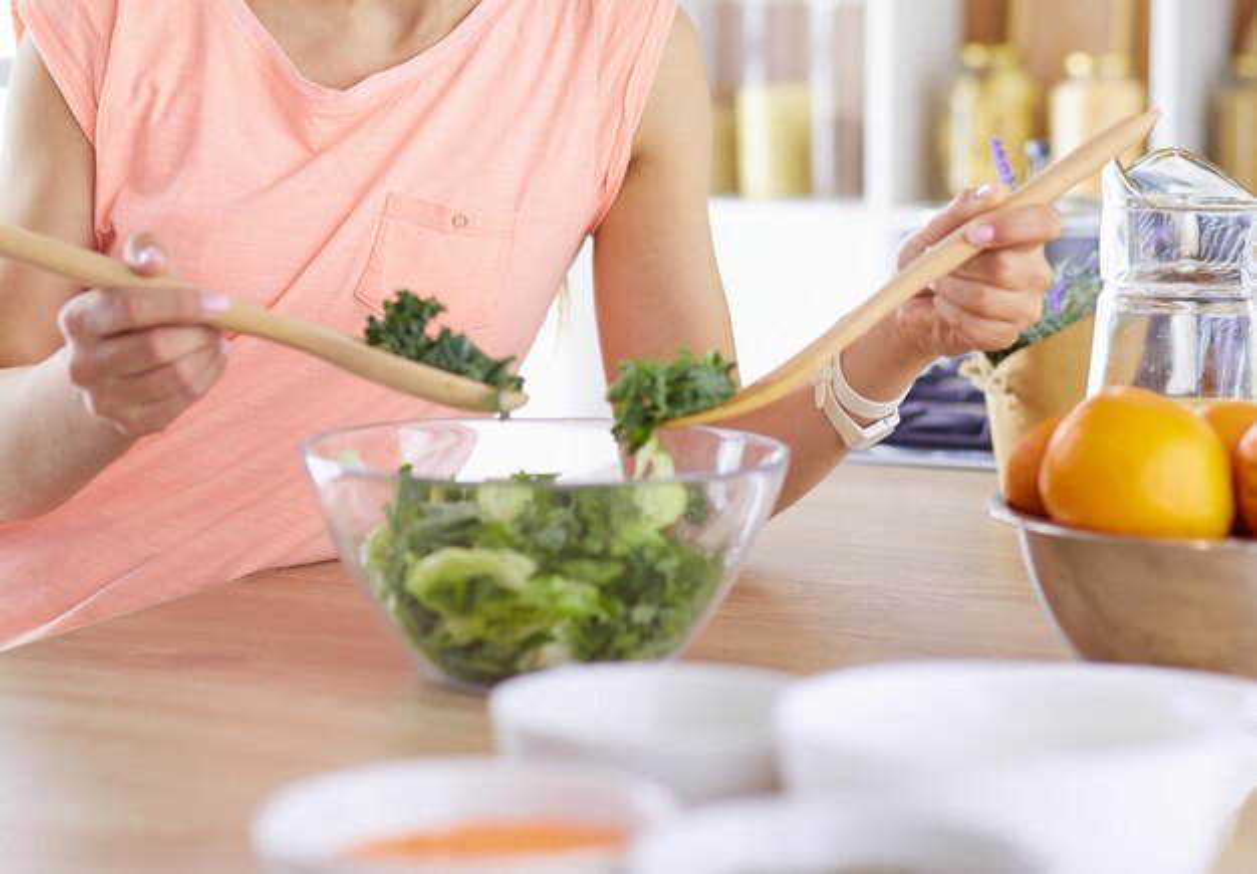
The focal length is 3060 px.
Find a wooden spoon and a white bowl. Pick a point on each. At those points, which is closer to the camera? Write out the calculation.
Wooden spoon: at (926, 272), depth ≈ 147.7 cm
White bowl: at (649, 724), depth ≈ 116.1 cm
Depths: 116.1 < 147.7
Closer to the camera: white bowl
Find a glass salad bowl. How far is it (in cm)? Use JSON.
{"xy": [541, 535], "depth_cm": 134.1}
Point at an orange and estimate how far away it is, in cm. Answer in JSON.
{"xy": [1137, 469], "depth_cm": 132.5}
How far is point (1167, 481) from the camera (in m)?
1.324
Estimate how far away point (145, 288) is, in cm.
142.1
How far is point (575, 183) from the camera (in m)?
1.957
